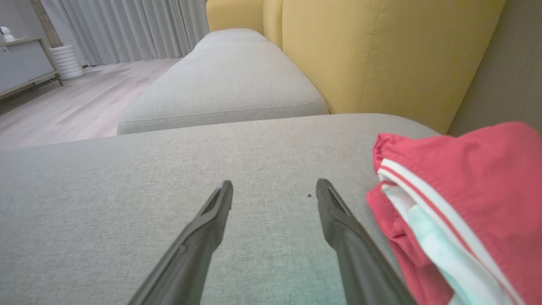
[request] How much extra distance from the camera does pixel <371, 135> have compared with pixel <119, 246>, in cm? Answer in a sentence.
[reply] That's about 13.9 centimeters.
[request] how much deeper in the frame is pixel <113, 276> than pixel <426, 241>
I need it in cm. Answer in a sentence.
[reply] It's 2.0 centimeters farther away.
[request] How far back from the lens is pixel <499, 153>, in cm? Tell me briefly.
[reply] Approximately 13.0 centimeters.
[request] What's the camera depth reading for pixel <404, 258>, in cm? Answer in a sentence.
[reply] I'd say 14.3 centimeters.
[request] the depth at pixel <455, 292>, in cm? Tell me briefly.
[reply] Estimated at 11.5 centimeters.
